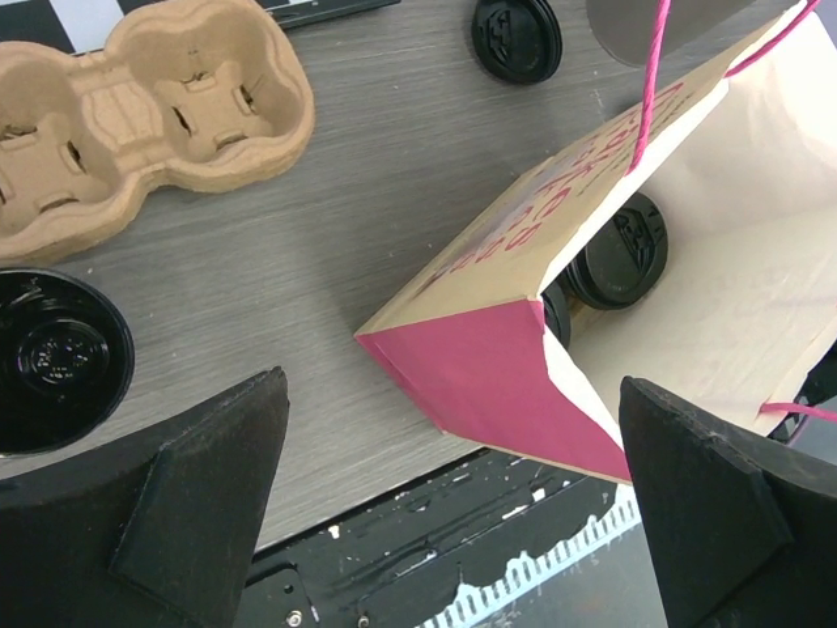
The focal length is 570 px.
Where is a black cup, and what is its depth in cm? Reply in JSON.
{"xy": [20, 346], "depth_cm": 32.1}
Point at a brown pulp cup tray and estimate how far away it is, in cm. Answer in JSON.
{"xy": [51, 134], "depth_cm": 32.9}
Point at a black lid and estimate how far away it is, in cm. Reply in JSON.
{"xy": [517, 33], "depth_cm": 50.1}
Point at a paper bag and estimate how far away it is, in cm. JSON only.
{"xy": [772, 173], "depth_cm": 32.6}
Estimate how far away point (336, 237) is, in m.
0.432
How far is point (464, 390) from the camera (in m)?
0.319
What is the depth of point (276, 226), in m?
0.414
